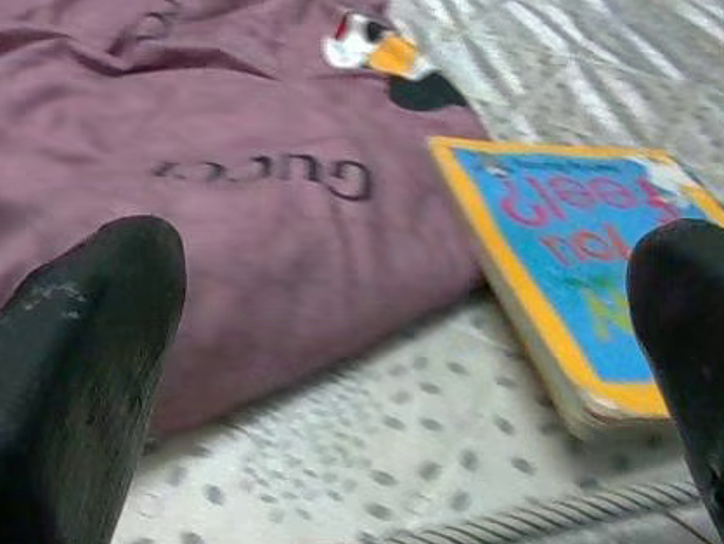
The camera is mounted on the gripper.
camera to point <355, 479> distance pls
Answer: From where the picture was taken, point <355, 479> is about 25.5 cm away.
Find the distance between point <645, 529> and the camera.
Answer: Looking through the camera, point <645, 529> is about 24.9 cm away.
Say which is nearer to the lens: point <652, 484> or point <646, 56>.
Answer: Of point <646, 56> and point <652, 484>, the one nearer the lens is point <652, 484>.
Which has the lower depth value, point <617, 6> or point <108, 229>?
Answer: In the depth comparison of point <617, 6> and point <108, 229>, the closer one is point <108, 229>.
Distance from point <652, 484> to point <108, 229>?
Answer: The direct distance between point <108, 229> and point <652, 484> works out to 22.3 cm.
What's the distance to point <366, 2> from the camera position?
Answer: Point <366, 2> lies at roughly 53.9 cm from the camera.
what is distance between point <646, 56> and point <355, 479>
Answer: Straight-line distance, point <646, 56> to point <355, 479>: 42.9 cm.
